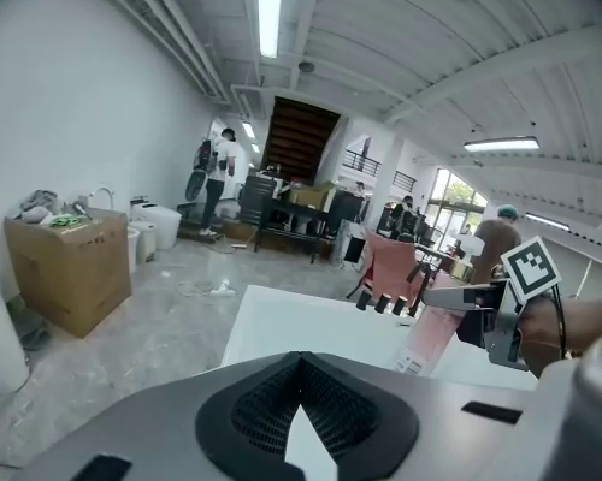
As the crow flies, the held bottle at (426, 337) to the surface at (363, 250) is 3.00 m.
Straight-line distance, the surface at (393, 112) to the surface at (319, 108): 1.36 m.
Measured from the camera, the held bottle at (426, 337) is 0.22 m away.
